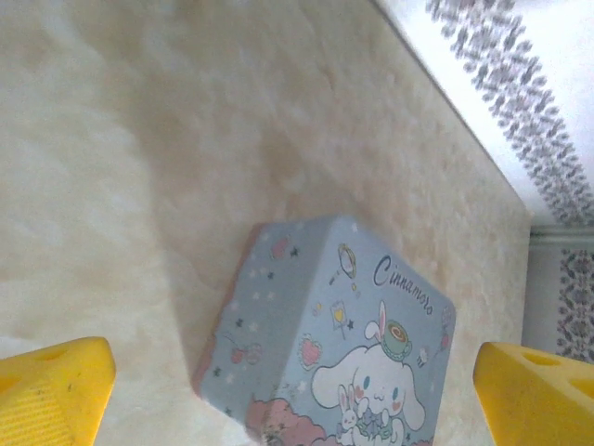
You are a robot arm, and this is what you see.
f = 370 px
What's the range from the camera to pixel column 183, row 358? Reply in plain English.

Looking through the camera, pixel column 183, row 358 is about 22.1 centimeters away.

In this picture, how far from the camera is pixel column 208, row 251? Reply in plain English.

Seen from the camera, pixel column 208, row 251 lies at a depth of 23.5 centimeters.

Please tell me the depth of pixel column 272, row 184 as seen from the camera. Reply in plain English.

Pixel column 272, row 184 has a depth from the camera of 27.2 centimeters.

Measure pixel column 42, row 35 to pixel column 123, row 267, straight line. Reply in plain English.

In the real scene, pixel column 42, row 35 and pixel column 123, row 267 are separated by 12.2 centimeters, point to point.

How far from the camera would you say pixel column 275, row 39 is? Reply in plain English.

In camera coordinates, pixel column 275, row 39 has a depth of 27.8 centimeters.

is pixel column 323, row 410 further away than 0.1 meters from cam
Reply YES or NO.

YES.

